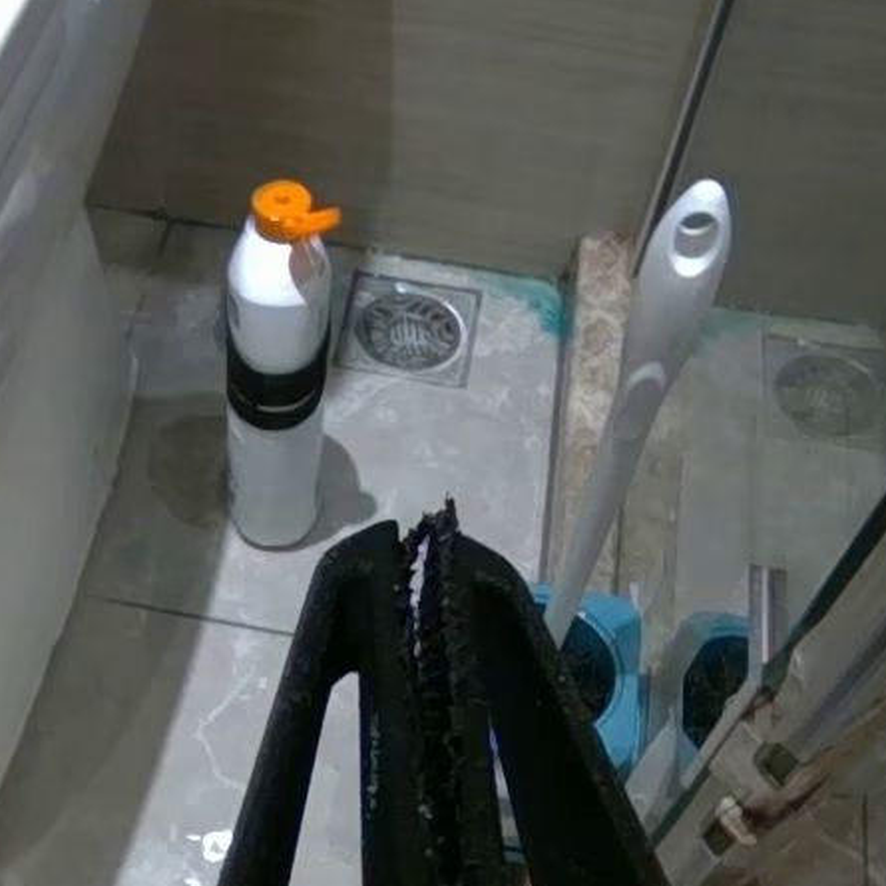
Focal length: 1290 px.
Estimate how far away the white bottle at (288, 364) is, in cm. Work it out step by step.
True span ≈ 5.8 cm
Opposite edges: (228, 360), (325, 367)
Apparent span = √((325 − 228)² + (367 − 360)²) = 97 px
Depth = focal length × true span ÷ apparent span = 1290 × 5.8 ÷ 97 = 77.1 cm
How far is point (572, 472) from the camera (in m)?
0.828
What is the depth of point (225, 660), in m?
0.867
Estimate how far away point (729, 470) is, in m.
0.543
